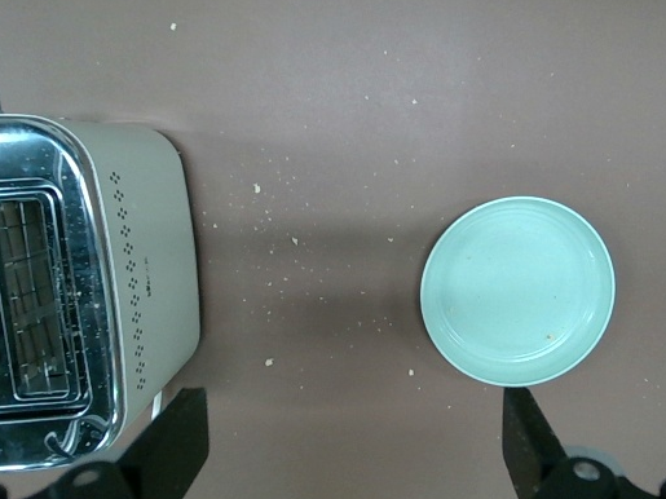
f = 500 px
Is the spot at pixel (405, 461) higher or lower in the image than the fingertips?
lower

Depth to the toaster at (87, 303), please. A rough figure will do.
roughly 333 mm

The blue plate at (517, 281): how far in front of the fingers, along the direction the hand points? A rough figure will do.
roughly 356 mm

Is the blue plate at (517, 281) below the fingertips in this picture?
no

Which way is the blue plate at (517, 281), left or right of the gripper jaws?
right

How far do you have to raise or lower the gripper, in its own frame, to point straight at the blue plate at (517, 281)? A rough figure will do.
down 45 mm

